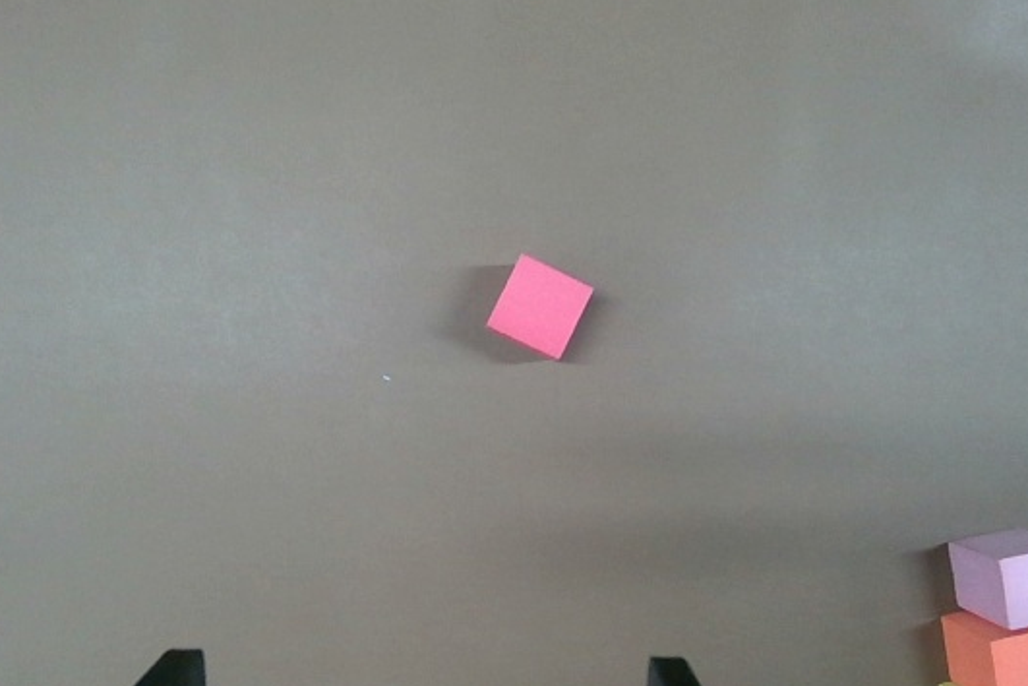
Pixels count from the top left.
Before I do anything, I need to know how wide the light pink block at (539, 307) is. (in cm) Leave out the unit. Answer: 6.1
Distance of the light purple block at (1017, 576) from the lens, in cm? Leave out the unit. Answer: 58.8
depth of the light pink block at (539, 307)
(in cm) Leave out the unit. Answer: 56.0
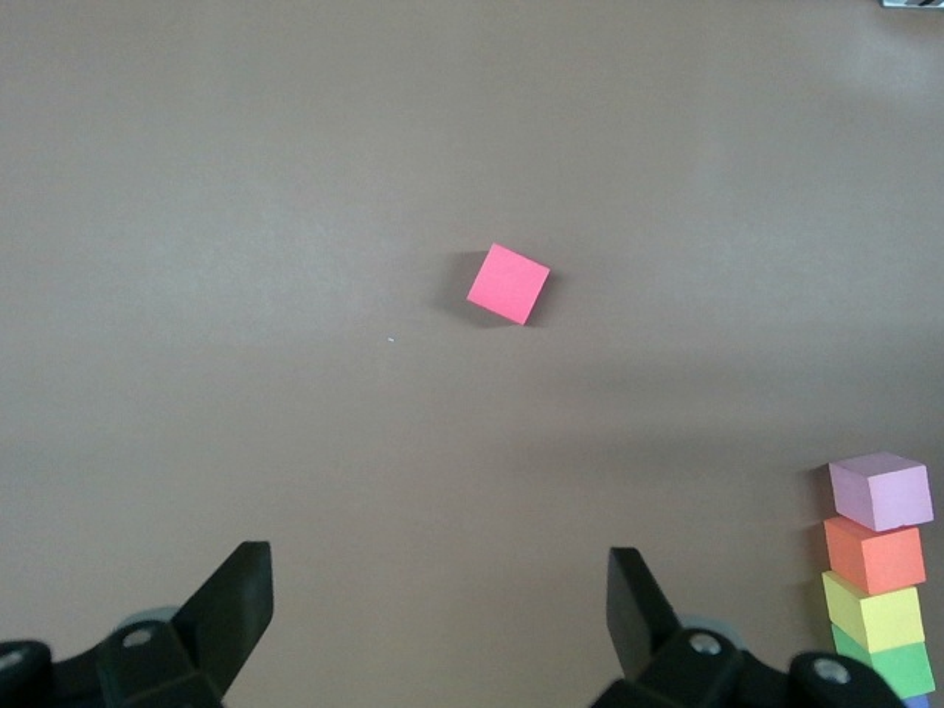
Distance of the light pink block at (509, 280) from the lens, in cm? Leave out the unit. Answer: 54.7
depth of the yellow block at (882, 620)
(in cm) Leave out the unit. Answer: 59.9
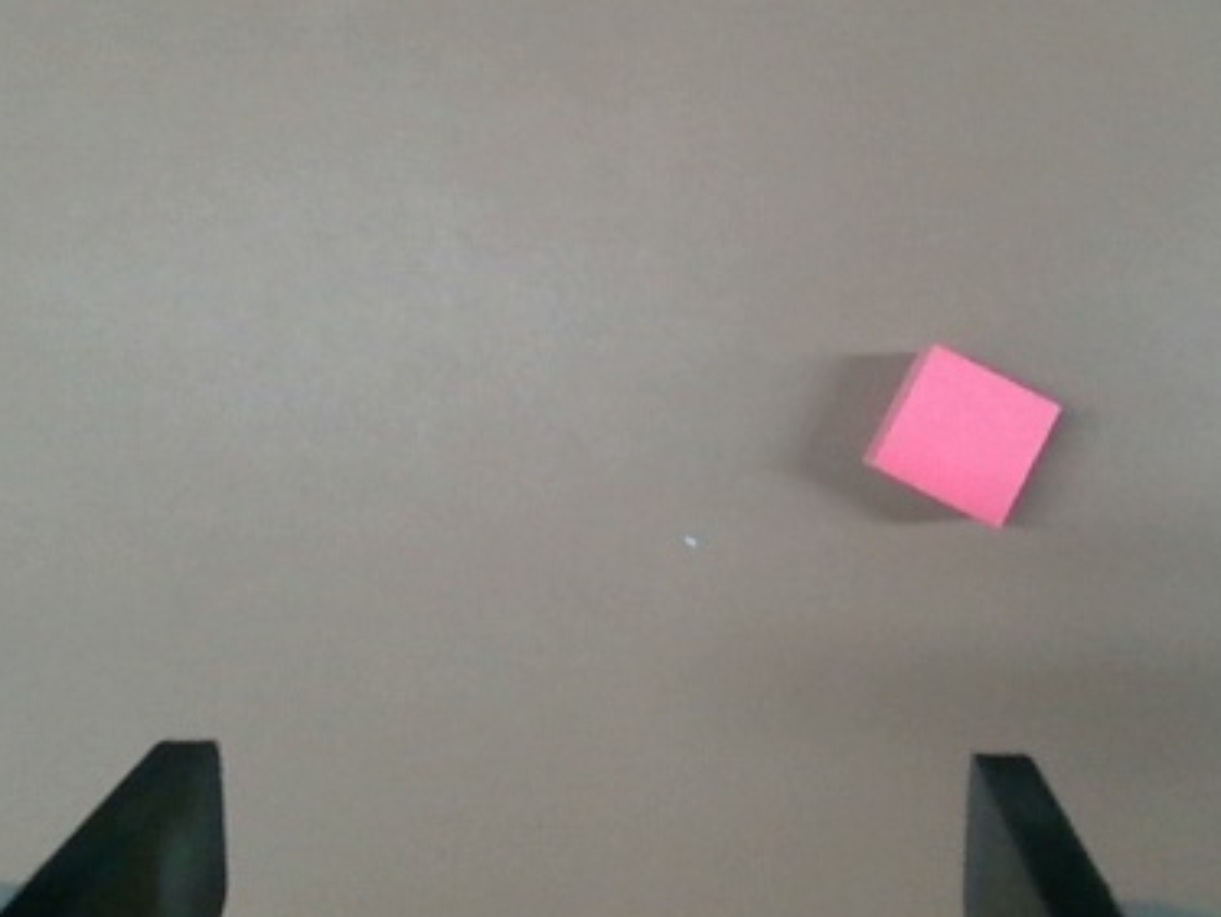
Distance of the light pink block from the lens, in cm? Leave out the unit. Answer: 54.3
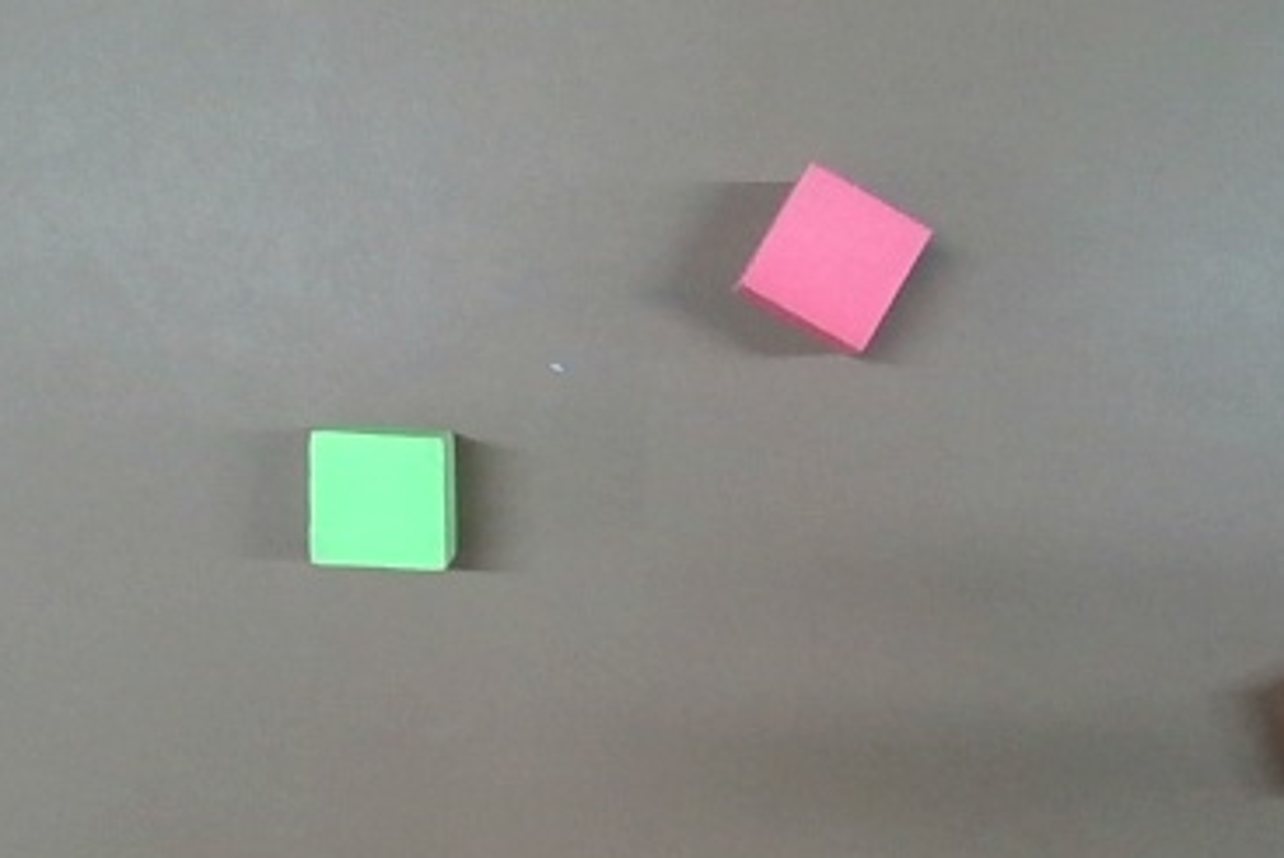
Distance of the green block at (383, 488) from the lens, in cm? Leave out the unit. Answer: 59.9
